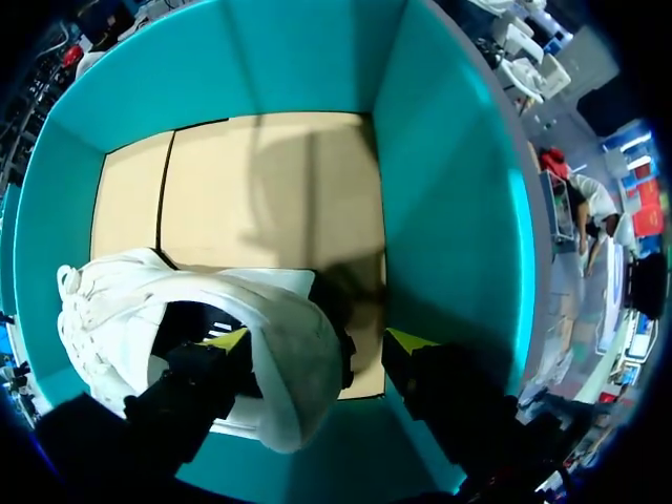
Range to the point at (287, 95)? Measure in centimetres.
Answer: 16.1 centimetres
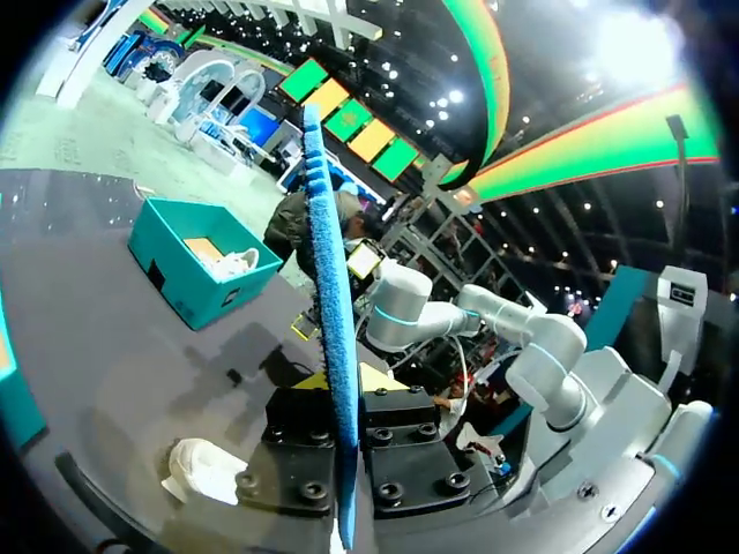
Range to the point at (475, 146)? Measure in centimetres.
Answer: 486.6 centimetres
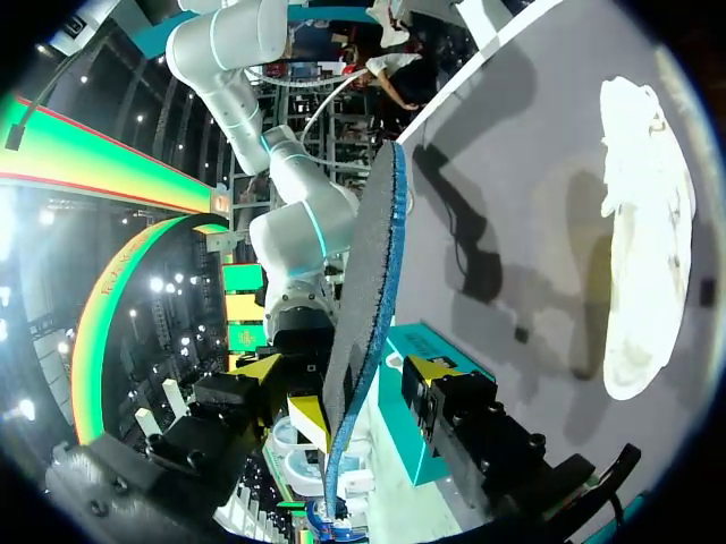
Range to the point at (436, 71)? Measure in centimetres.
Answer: 141.7 centimetres
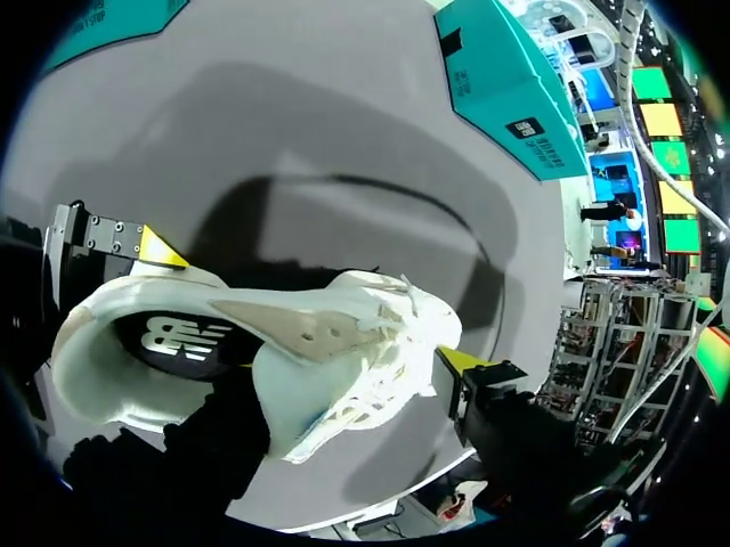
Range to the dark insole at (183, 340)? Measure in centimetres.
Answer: 10.6 centimetres
